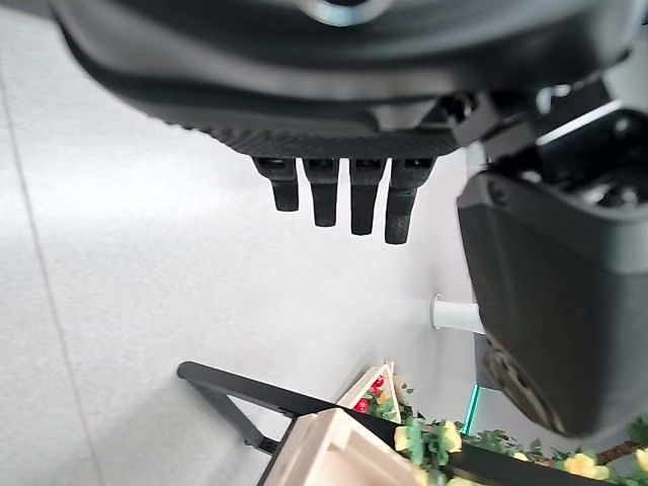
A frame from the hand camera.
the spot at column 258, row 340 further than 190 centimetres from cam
No.
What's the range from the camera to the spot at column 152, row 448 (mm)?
558 millimetres.
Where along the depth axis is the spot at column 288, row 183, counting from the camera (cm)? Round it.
13 centimetres.
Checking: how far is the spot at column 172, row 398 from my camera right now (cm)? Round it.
59 centimetres.
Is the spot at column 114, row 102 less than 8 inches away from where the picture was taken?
No.
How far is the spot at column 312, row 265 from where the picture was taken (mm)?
991 millimetres.
